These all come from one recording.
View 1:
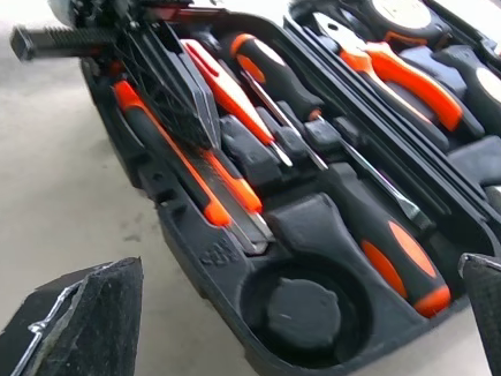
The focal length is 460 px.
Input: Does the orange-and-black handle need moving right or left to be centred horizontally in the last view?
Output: left
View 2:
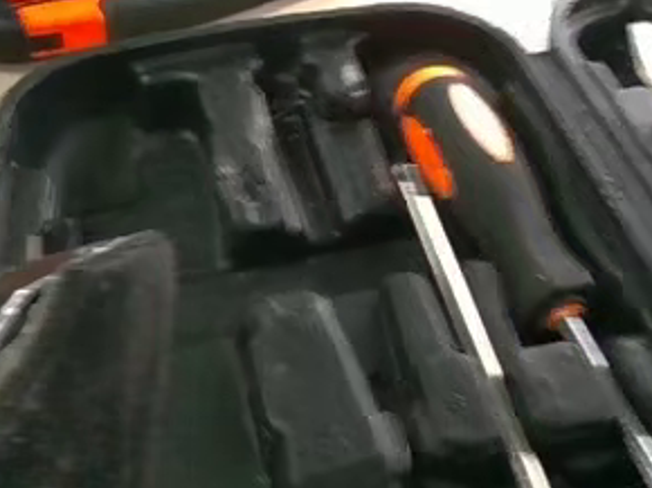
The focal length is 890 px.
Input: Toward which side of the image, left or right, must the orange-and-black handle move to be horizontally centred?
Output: left
